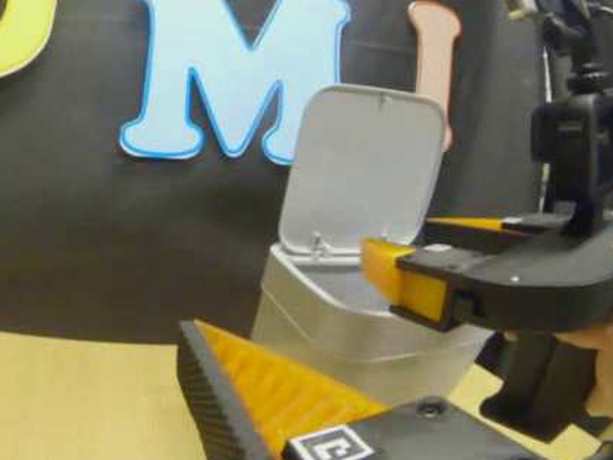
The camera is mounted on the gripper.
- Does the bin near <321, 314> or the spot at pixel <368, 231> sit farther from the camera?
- the spot at pixel <368, 231>
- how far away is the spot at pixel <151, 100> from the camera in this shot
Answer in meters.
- around 0.650 m
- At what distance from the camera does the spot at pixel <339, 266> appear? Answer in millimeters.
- around 576 mm
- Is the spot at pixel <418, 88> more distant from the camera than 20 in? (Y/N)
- Y
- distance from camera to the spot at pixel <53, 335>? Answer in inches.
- around 28.2 in
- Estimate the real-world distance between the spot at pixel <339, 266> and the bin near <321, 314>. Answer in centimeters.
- around 17.2 cm
